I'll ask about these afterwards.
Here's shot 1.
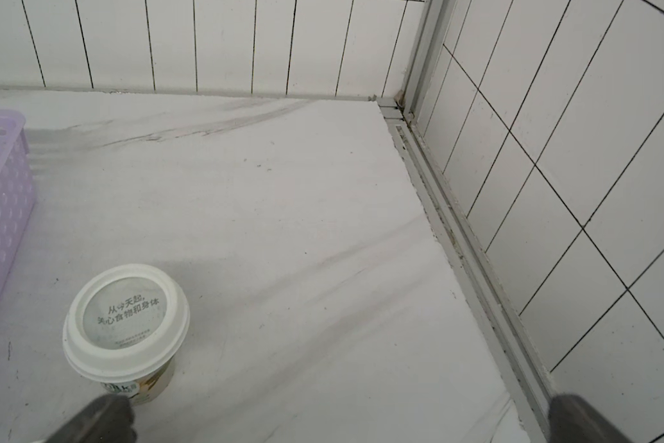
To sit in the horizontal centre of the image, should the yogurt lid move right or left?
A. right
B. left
A
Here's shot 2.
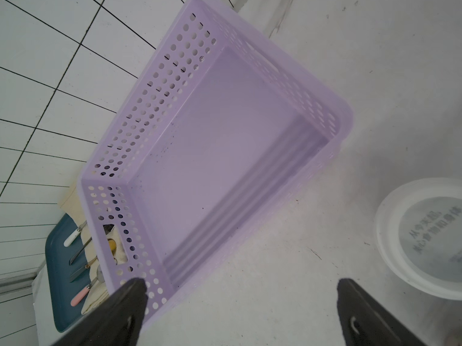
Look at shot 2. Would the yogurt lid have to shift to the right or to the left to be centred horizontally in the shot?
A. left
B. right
A
